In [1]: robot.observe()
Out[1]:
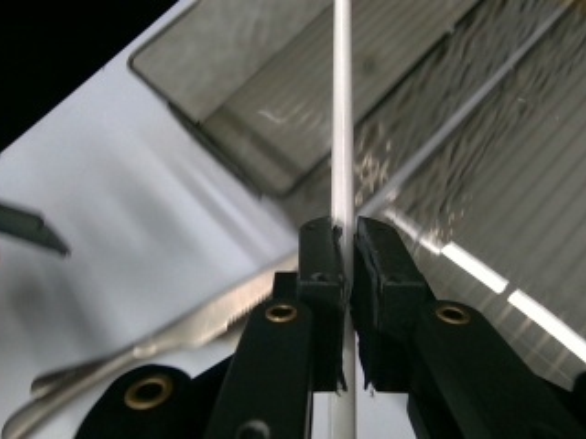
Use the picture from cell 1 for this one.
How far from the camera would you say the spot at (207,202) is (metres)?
0.286
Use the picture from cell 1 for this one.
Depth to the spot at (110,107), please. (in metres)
0.359
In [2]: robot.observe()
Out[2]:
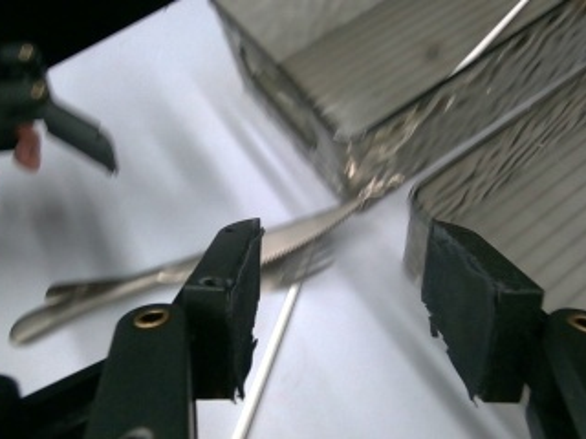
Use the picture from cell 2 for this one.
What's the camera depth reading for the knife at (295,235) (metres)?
0.227
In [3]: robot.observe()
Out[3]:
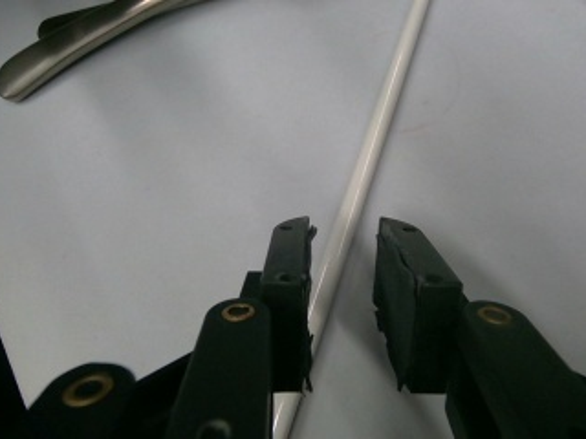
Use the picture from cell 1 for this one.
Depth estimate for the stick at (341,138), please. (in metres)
0.115
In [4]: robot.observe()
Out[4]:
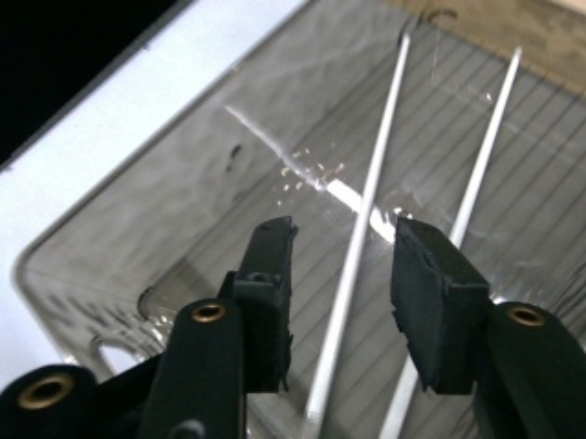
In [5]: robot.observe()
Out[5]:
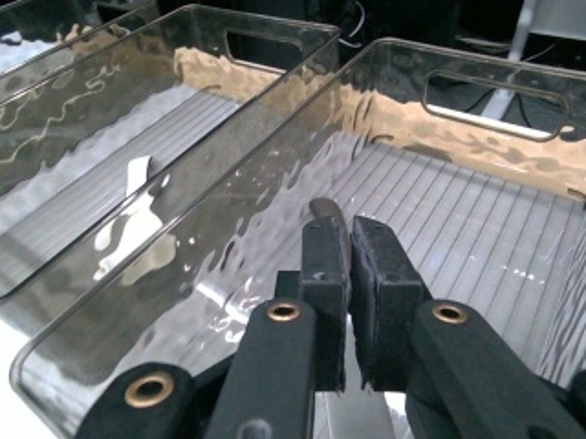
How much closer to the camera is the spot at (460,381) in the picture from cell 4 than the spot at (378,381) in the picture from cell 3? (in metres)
0.043
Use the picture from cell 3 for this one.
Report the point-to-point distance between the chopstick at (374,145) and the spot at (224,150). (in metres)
0.054
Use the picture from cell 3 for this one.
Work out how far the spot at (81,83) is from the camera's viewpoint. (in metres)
0.168
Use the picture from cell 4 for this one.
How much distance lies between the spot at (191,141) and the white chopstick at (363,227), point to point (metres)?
0.093
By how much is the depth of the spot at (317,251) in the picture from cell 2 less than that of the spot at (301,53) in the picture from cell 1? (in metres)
0.074
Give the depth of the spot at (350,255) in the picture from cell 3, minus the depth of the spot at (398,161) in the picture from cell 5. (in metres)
-0.162
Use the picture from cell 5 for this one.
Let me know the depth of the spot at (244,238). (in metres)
0.215
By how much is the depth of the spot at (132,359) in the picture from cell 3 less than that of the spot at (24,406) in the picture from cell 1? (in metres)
0.119
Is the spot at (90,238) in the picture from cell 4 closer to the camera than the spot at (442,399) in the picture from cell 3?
No
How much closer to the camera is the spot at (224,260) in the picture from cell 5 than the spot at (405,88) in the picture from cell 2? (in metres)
0.078
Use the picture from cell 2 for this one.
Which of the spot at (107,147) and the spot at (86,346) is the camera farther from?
spot at (86,346)
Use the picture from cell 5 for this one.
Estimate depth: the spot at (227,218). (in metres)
0.196
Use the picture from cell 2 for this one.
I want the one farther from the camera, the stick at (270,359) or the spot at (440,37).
spot at (440,37)
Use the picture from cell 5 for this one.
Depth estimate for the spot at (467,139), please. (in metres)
0.267
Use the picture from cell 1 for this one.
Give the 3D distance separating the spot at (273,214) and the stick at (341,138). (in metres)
0.155
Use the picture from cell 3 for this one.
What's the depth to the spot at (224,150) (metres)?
0.145
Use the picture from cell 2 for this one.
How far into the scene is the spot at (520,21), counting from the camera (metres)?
0.295
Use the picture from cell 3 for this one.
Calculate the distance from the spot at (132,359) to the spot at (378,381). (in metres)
0.081
